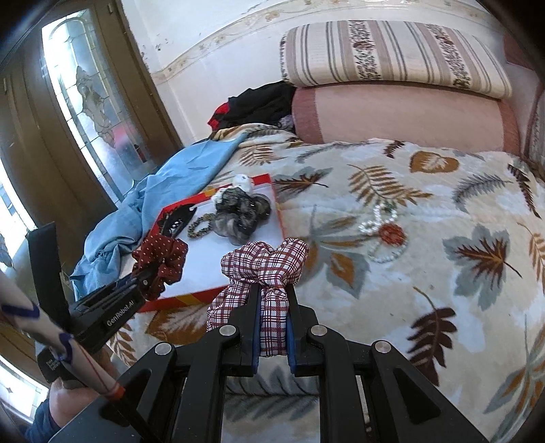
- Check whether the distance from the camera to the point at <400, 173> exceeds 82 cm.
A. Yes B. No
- B
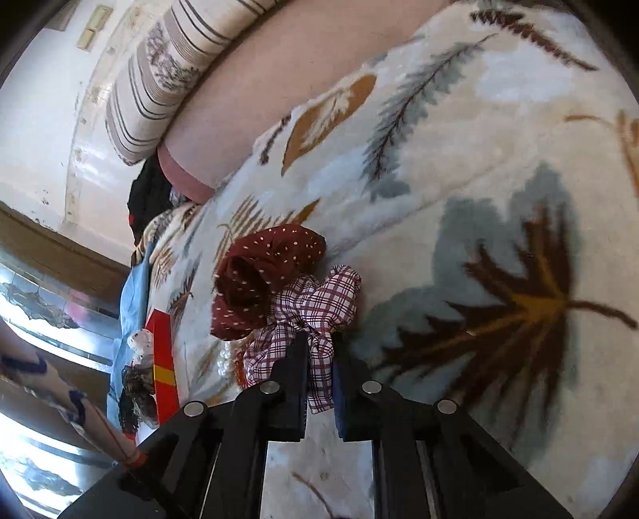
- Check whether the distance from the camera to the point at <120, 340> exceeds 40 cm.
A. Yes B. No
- A
